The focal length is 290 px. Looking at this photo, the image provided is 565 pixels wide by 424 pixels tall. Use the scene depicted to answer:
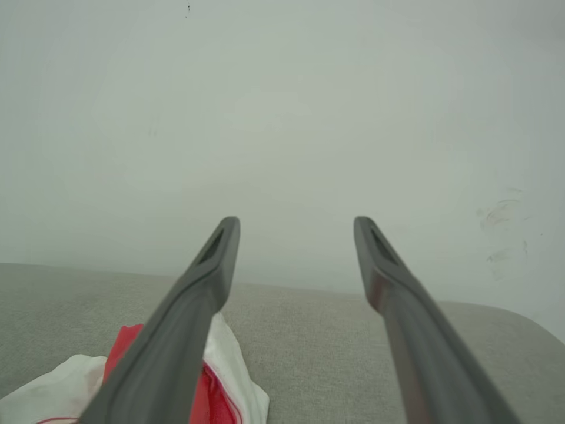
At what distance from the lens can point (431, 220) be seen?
59.2 centimetres

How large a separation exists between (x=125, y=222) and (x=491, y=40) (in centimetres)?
86.5

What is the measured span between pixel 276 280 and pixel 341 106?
408 millimetres

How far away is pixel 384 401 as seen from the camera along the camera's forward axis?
0.279 metres

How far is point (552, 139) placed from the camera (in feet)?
1.706

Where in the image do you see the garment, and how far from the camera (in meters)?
(60,394), 0.270 meters

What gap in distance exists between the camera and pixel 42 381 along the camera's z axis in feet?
0.920

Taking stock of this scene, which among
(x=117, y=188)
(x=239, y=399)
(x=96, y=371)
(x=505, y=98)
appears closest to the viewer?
(x=239, y=399)

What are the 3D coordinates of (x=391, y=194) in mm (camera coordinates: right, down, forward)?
(229, -37, 592)

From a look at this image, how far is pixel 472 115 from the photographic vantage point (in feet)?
1.747

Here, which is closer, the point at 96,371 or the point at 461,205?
the point at 96,371

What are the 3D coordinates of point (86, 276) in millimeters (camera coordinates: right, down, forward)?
(-354, 116, 521)

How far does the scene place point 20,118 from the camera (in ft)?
2.209

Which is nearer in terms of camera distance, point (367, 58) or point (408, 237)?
point (367, 58)

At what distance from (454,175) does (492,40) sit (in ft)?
0.843

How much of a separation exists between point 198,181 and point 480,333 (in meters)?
0.588

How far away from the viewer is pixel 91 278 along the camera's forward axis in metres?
0.517

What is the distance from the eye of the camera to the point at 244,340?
357 millimetres
